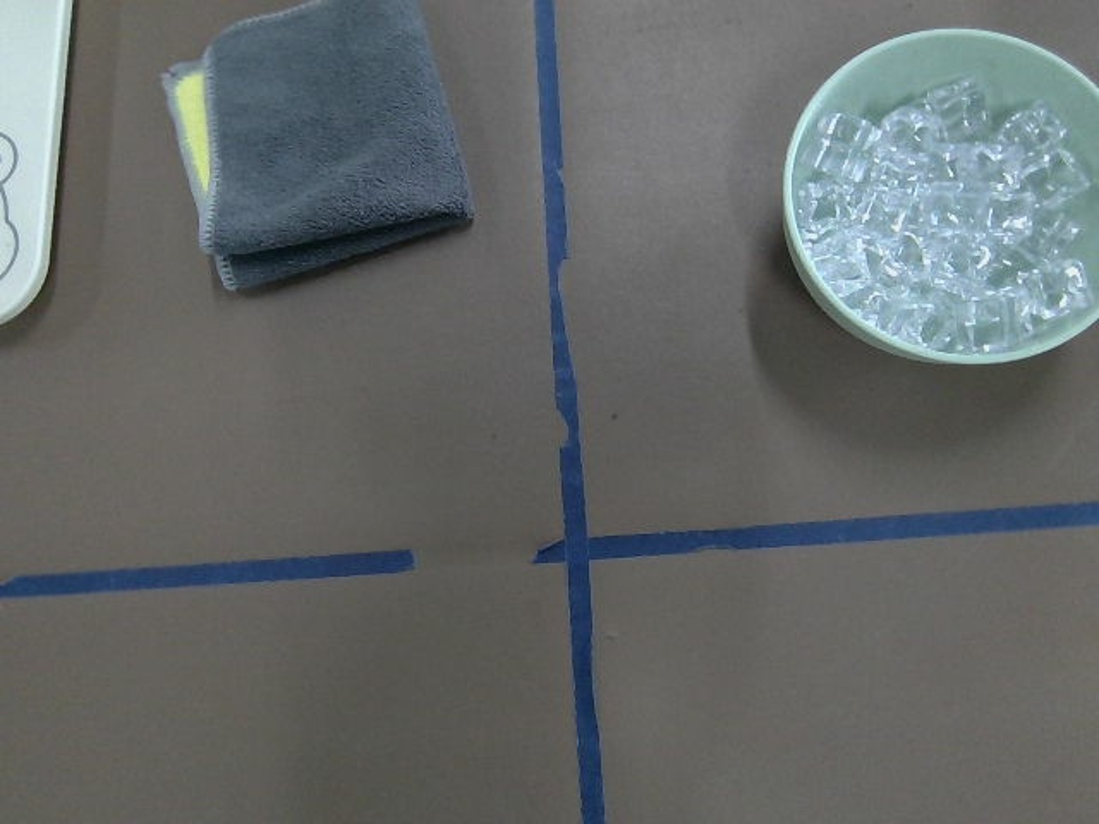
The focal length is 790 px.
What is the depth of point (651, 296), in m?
0.362
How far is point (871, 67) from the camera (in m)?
0.319
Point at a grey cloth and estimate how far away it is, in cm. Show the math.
Pixel: (333, 146)
Opposite edges: (212, 164), (443, 98)
Size in pixels = √((443 - 212)² + (164 - 98)²) = 240 px
Actual size ≈ 11.2 cm
Distance from the camera = focal length · actual size / size in pixels = 790 · 11.2 / 240 = 36.9 cm
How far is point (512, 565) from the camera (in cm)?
34.7
